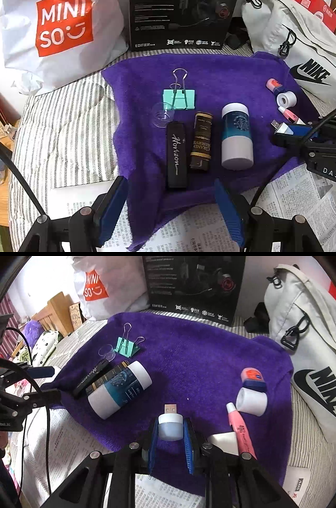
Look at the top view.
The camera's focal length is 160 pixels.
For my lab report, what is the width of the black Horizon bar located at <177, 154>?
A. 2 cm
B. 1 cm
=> A
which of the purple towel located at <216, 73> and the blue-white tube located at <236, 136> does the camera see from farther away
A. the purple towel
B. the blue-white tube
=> A
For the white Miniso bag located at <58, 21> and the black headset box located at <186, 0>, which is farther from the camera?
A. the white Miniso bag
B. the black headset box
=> B
